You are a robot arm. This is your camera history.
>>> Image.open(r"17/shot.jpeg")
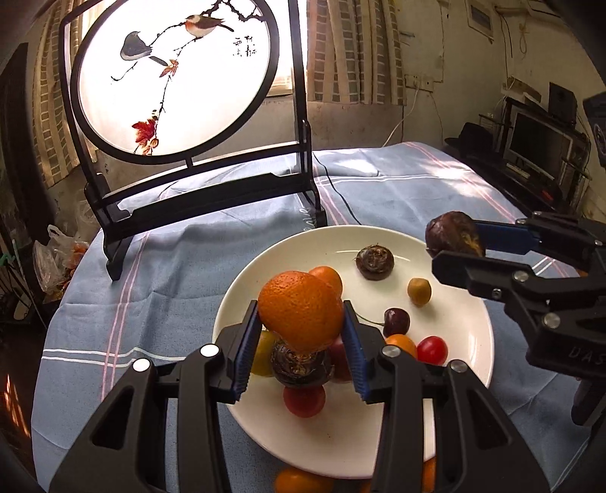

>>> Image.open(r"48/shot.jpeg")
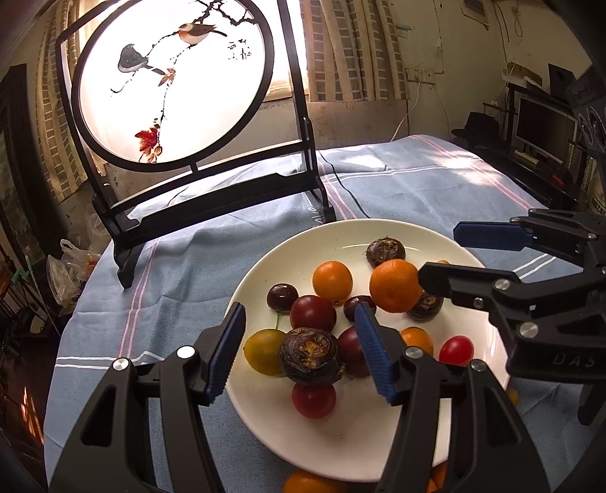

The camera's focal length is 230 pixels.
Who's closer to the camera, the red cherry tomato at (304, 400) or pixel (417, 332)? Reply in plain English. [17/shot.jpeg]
Closer: the red cherry tomato at (304, 400)
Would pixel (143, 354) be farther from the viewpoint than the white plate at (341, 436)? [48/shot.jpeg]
yes
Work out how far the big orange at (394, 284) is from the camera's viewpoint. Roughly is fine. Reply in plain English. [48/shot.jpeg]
The camera is 0.15 m from the big orange at (394, 284).
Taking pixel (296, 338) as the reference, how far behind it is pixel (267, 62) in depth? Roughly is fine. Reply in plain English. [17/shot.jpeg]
The gap is 0.14 m.
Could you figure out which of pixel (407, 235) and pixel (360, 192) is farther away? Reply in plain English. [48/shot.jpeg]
That's pixel (360, 192).
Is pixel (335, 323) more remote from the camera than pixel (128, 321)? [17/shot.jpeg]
no
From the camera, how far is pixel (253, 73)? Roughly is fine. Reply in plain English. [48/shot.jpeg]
Roughly 0.25 m from the viewpoint.
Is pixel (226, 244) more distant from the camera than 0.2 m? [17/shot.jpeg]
yes
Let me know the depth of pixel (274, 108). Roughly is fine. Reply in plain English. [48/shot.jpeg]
It's 0.85 m away.
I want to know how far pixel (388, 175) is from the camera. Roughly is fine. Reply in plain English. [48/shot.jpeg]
Pixel (388, 175) sits about 0.43 m away.
